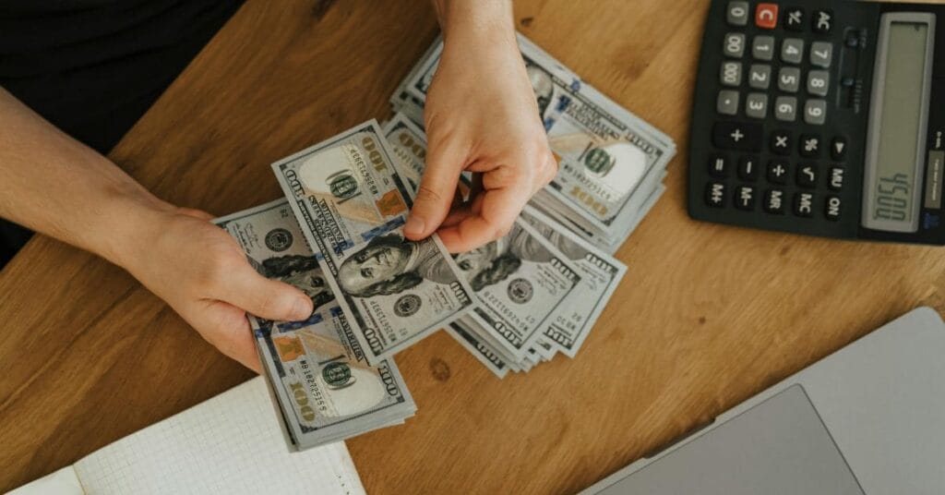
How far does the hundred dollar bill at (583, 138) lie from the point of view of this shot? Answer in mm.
about 661 mm
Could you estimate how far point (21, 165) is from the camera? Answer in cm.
about 61.2 cm
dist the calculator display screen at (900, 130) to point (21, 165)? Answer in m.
about 0.551 m
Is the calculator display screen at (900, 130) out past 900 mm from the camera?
no
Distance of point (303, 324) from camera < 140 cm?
yes
